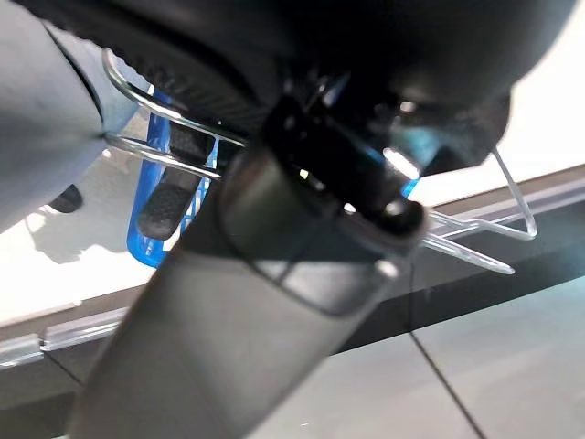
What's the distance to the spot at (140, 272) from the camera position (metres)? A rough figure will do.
About 0.56 m.
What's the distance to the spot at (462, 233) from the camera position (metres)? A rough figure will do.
About 0.55 m.
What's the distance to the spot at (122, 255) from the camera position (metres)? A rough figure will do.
About 0.53 m.
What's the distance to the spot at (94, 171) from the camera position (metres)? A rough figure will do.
About 0.45 m.
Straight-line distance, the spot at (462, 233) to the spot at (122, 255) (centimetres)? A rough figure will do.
About 67 cm.
